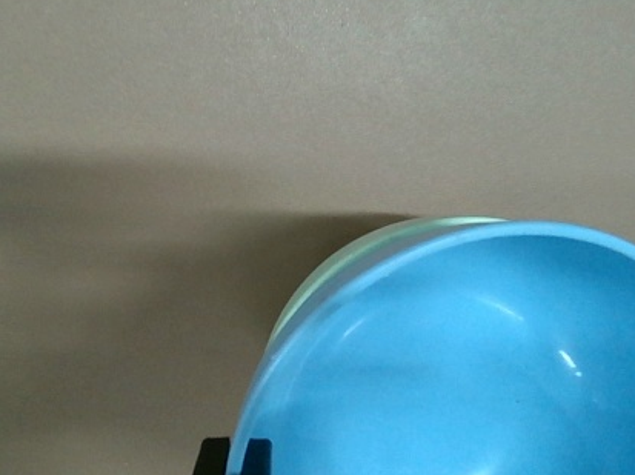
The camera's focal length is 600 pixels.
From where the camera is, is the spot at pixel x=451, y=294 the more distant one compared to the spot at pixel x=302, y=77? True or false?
false
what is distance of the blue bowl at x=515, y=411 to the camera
17.9 cm
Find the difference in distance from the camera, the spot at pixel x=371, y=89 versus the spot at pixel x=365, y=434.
4.5 cm
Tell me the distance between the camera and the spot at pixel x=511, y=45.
23.0 cm
